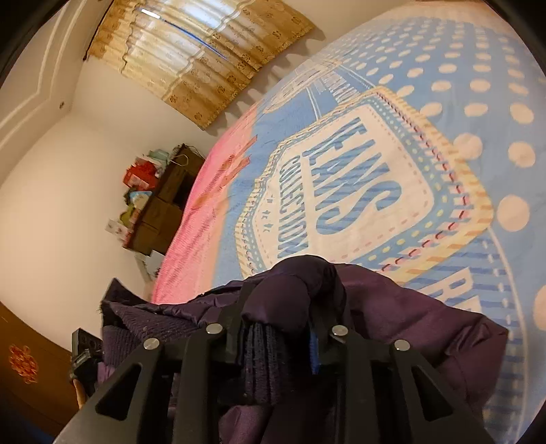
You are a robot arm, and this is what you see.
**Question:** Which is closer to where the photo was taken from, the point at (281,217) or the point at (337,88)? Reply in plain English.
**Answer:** The point at (281,217), by the look of it.

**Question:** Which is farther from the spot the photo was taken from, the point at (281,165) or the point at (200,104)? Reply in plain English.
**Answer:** The point at (200,104), it's more distant.

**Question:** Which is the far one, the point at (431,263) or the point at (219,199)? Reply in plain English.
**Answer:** My answer is the point at (219,199).

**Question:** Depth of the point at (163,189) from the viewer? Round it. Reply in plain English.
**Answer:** Around 169 cm.

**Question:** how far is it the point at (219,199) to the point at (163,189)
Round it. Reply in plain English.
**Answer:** approx 150 cm

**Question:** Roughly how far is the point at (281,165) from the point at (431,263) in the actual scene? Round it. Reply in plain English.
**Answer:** Looks like 29 cm.

